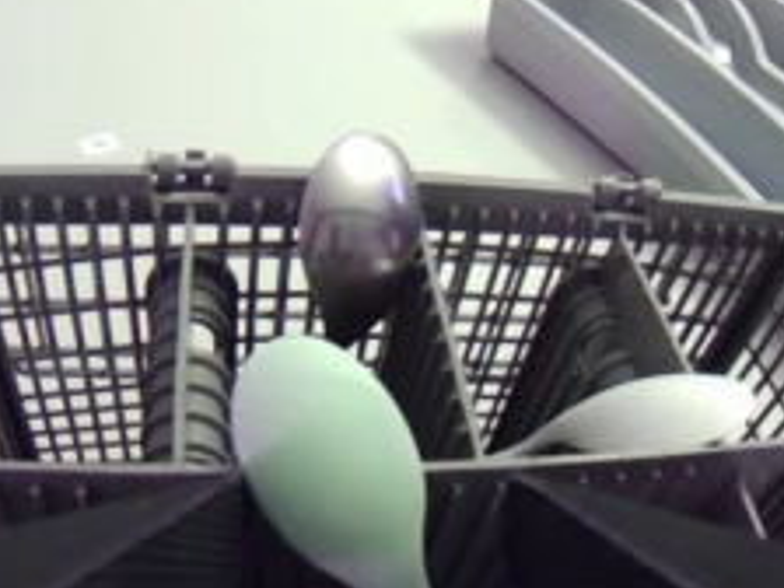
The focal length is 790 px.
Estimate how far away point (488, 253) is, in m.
0.20
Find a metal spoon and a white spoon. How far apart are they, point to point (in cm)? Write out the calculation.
Metal spoon: at (362, 218), depth ≈ 16.4 cm
White spoon: at (638, 414), depth ≈ 15.0 cm
Offset in the image plane ≈ 6.8 cm
Depth offset = 16.4 - 15.0 = 1.4 cm
Total distance = √(offset in the image plane² + depth offset²) = √(6.8² + 1.4²) = 6.9 cm
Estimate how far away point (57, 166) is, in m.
0.17
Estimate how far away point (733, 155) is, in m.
0.42
